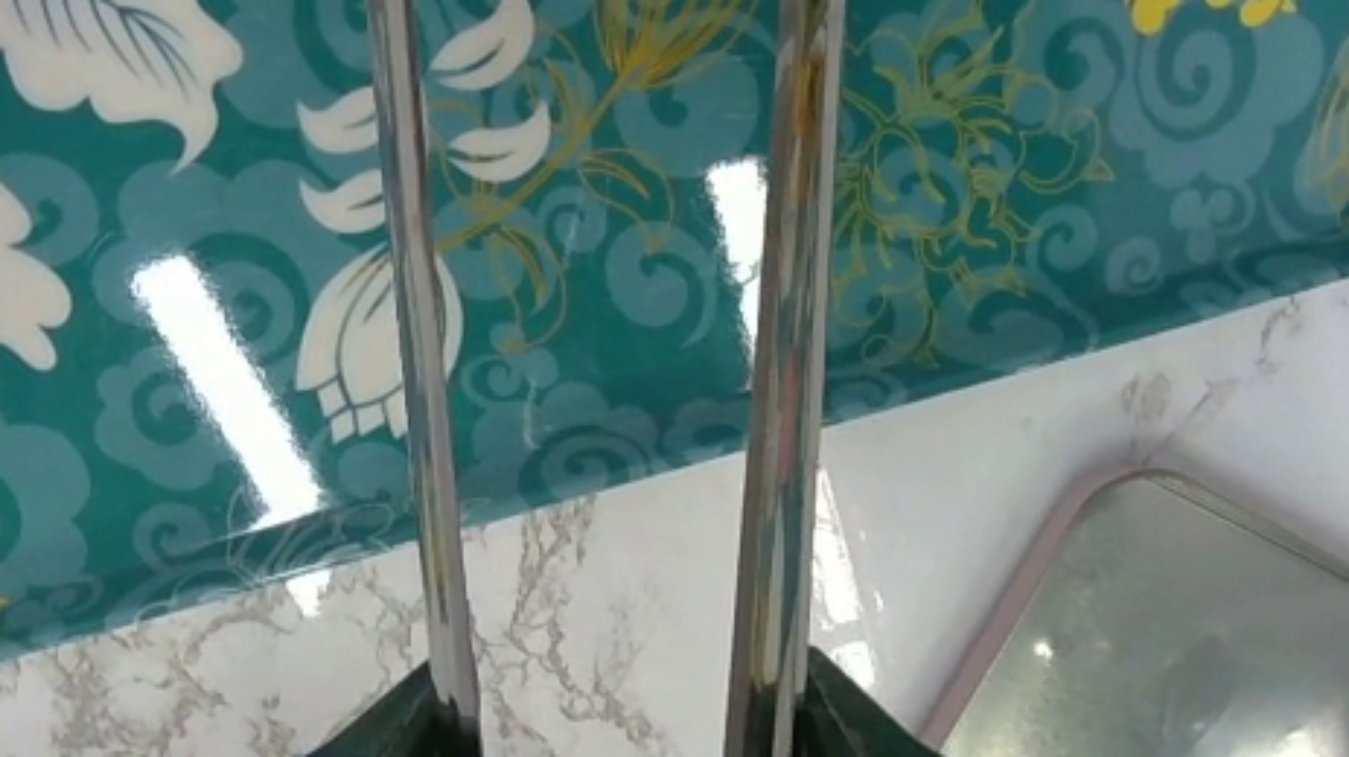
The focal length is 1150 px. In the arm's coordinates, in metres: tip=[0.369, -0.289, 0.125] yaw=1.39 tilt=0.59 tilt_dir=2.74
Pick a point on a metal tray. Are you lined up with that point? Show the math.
Metal tray: pixel (1184, 682)
Going straight down, the gripper lands at: (560, 490)
Offset right in the picture ~ 0.164 m
Offset up in the picture ~ -0.065 m
Picture right, in the arm's axes = (cos(yaw), sin(yaw)) = (cos(1.39), sin(1.39)) = (0.180, 0.984)
Picture up, in the arm's axes = (-sin(yaw), cos(yaw)) = (-0.984, 0.180)
Move = offset right * picture right + offset up * picture up = 0.164 * (0.180, 0.984) + (-0.065) * (-0.984, 0.180) = (0.093, 0.150) m
Goal = tip + move = (0.369, -0.289) + (0.093, 0.150) = (0.462, -0.139) m
Distance to move = sqrt(0.093**2 + 0.150**2) = 0.176 m
Lined up (within 0.02 m)? 0.176 >= 0.02, so no
